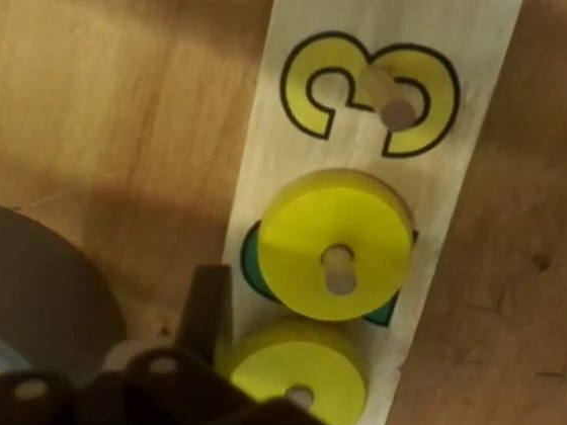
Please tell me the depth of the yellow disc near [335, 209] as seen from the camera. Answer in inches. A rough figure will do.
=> 7 in
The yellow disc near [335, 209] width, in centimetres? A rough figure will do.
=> 4 cm
